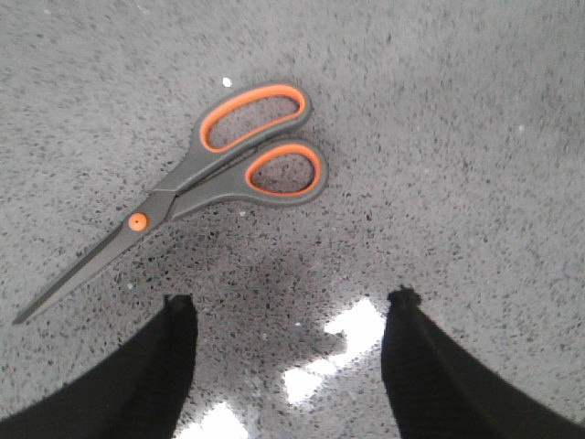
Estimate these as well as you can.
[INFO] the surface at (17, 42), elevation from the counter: 0 millimeters
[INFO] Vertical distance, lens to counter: 259 millimeters
